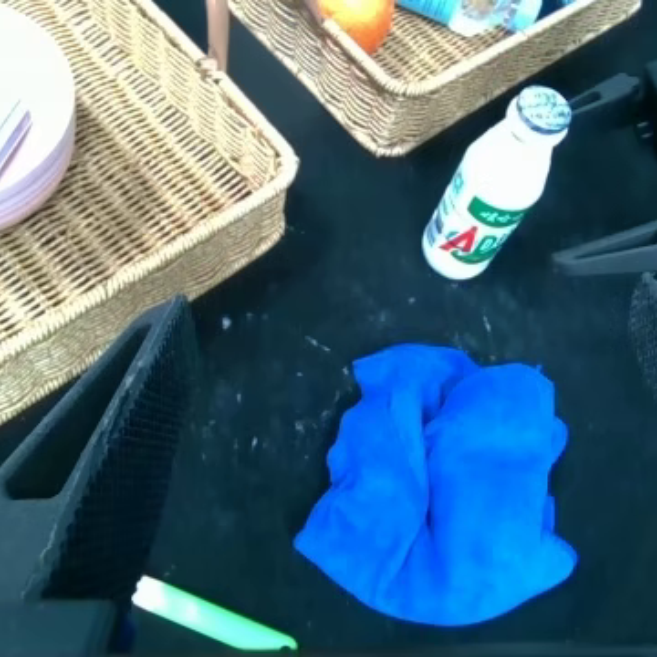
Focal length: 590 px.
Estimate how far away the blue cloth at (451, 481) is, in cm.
32.1
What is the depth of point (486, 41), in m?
0.53
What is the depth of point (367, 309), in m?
0.40
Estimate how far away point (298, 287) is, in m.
0.40
